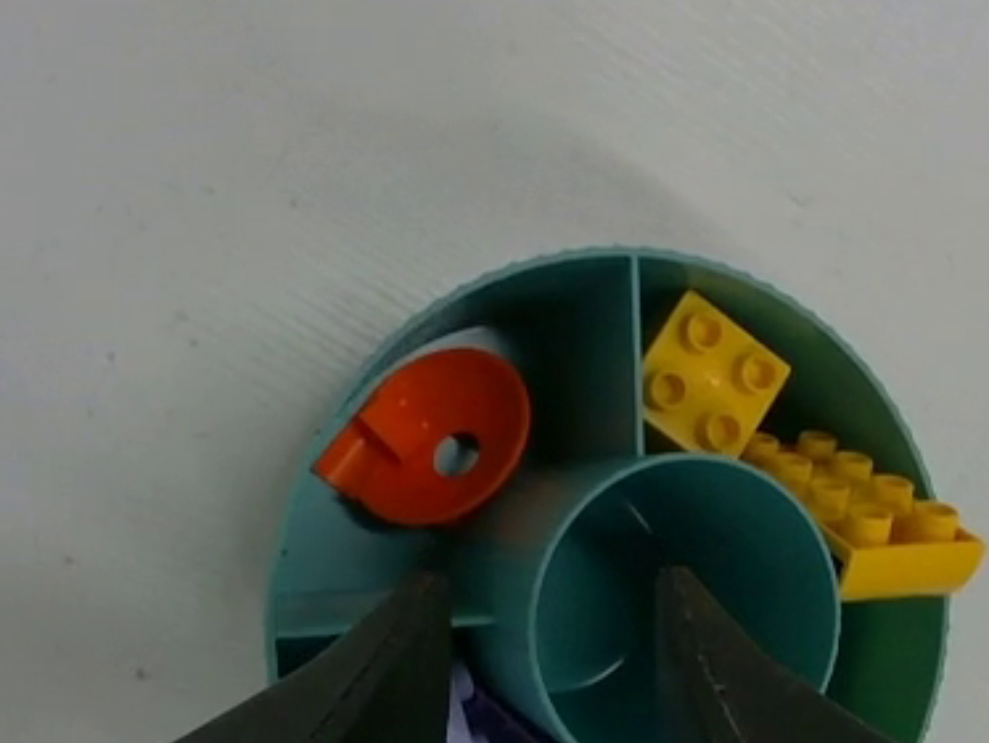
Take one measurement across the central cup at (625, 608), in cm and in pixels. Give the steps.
Physical span ≈ 6.9 cm
Edges: (497, 689), (798, 501)
Apparent span = √((798 - 497)² + (689 - 501)²) = 355 px
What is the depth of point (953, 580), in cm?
21.4
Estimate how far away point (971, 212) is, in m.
0.359
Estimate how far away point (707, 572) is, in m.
0.240
